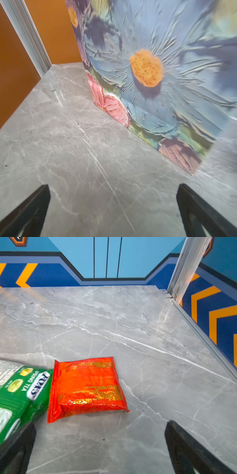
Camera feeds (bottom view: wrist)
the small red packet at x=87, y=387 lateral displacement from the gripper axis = left by 0.02 meters
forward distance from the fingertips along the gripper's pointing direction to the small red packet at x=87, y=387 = 0.07 meters
